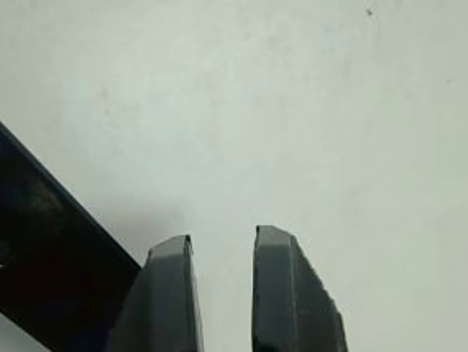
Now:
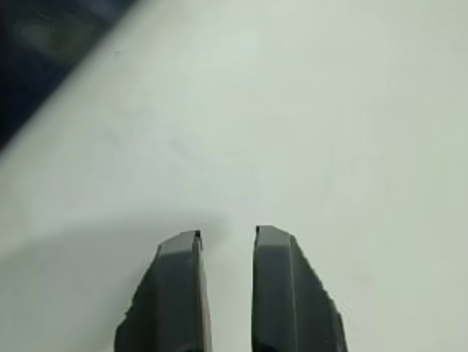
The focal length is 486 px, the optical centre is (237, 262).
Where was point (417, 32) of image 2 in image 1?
[202, 162]
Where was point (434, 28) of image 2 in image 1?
[221, 157]
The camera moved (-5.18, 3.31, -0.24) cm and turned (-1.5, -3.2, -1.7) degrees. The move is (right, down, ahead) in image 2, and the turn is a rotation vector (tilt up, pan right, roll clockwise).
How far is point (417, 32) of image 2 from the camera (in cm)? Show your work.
In image 1: (202, 162)
Lens distortion: small
With the camera's turn undone = (202, 162) rotated by (1.5, 3.2, 1.7) degrees = (232, 148)
Disparity in x = 232 - 417 = -185 px
Pixels from centre = 232 - 237 = -5 px
Depth = (focal length · move right - pixels from centre · move ahead) / disparity = (486 · (-5.18) - (-5) · (-0.24)) / (-185) = (-2517.48 - 1.2) / (-185) = -2518.68 / (-185) = 13.6 cm
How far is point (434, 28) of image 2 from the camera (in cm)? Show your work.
In image 1: (221, 157)
Lens distortion: small
With the camera's turn undone = (221, 157) rotated by (1.5, 3.2, 1.7) degrees = (251, 144)
Disparity in x = 251 - 434 = -183 px
Pixels from centre = 251 - 237 = 14 px
Depth = (focal length · move right - pixels from centre · move ahead) / disparity = (486 · (-5.18) - 14 · (-0.24)) / (-183) = (-2517.48 - (-3.36)) / (-183) = -2514.12 / (-183) = 13.7 cm
